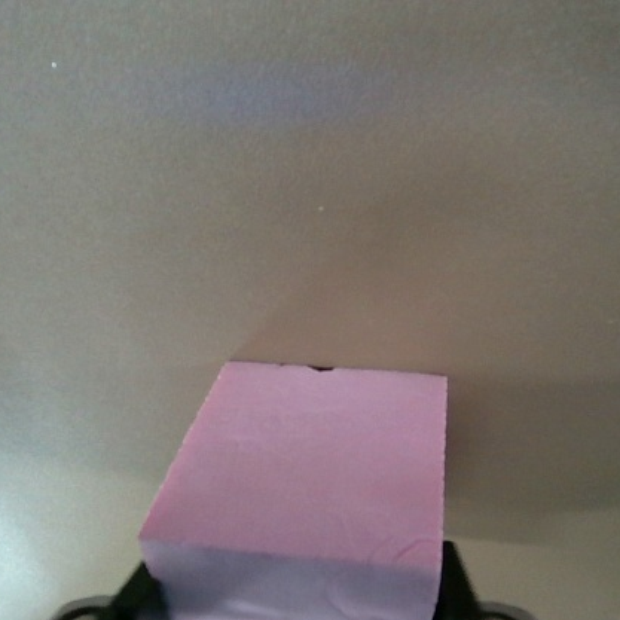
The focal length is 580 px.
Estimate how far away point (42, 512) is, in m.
0.22
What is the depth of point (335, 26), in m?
0.10
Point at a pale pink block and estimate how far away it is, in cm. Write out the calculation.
Position in the image: (293, 534)
Opposite edges: (149, 513), (440, 538)
Span in the image = √((440 − 149)² + (538 − 513)²) = 292 px
Physical span ≈ 6.1 cm
Distance from the camera = focal length × physical span ÷ span in the image = 580 × 6.1 ÷ 292 = 12.1 cm
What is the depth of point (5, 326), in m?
0.17
